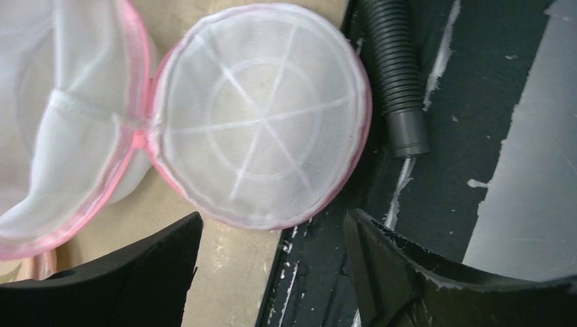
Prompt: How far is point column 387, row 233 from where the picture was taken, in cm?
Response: Roughly 11.0 centimetres from the viewpoint.

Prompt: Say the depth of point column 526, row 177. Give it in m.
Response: I'd estimate 0.173 metres.

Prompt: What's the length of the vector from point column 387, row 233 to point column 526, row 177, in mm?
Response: They're about 122 millimetres apart.

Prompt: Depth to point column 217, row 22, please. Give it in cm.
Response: Its depth is about 20.4 centimetres.

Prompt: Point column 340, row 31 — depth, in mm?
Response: About 190 millimetres from the camera.

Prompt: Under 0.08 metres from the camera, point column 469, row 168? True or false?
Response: False

